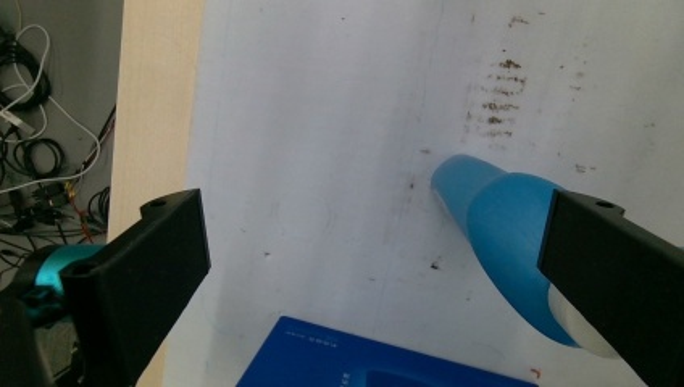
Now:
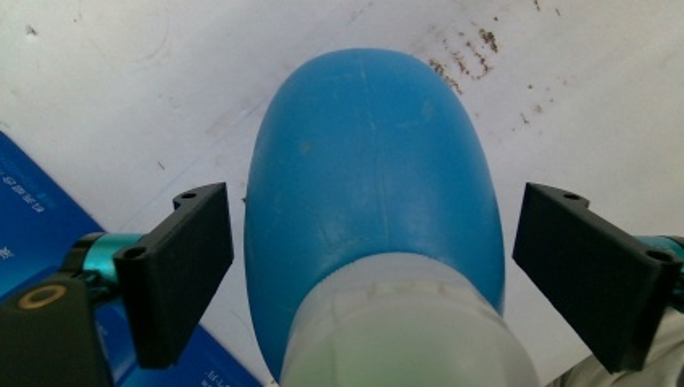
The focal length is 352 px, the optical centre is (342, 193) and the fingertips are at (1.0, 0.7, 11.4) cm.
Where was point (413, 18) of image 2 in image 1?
[453, 92]
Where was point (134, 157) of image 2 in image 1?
[355, 284]
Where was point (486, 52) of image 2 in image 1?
[514, 72]
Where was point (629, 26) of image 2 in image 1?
out of view
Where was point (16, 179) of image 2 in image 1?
[313, 336]
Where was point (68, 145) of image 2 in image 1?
[318, 301]
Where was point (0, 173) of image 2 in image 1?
[305, 337]
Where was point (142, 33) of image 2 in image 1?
[317, 215]
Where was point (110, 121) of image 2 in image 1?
[330, 273]
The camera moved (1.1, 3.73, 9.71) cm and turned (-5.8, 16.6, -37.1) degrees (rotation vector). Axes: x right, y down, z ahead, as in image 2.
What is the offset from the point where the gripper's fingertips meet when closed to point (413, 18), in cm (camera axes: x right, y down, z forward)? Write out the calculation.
Same point in image 1: (453, 92)
Lens distortion: small
Corrected for the turn = (453, 92) rotated by (5.8, -16.6, 37.1) degrees = (402, 116)
Shift in y = 116 - 18 = 98 px
Pixels from centre = 116 - 193 = -77 px
Depth = (focal length * move down - pixels from centre * move ahead) / shift = (352 * 3.73 - (-77) * 9.71) / 98 = (1312.96 - (-747.67)) / 98 = 2060.63 / 98 = 21.0 cm
Right of the camera: about 4.3 cm
Down from the camera: about -10.6 cm
From the fingertips = (right, down, depth) - fingertips = (4.3, -10.6, 21.0) - (1.0, 0.7, 11.4) = (3.3, -11.3, 9.6) cm
Would closing now pinch that exact spot? no
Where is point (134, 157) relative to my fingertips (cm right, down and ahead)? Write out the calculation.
Same point in image 1: (355, 284)
Lens distortion: small
Corrected for the turn = (355, 284) rotated by (5.8, -16.6, 37.1) degrees = (210, 209)
Shift in x = 210 - 134 = 76 px
Pixels from centre = 210 - 342 = -132 px
Depth = (focal length * move right - pixels from centre * move ahead) / shift = (352 * 1.1 - (-132) * 9.71) / 76 = (387.2 - (-1281.72)) / 76 = 1668.92 / 76 = 22.0 cm
Right of the camera = (x - centre x) * depth / focal length = (134 - 342) * 22.0 / 352 = -13.0 cm
Down from the camera = (y - centre y) * depth / focal length = (157 - 193) * 22.0 / 352 = -2.2 cm
From the fingertips = (right, down, depth) - fingertips = (-13.0, -2.2, 22.0) - (1.0, 0.7, 11.4) = (-14.0, -2.9, 10.6) cm
Would closing now pinch that exact spot? no
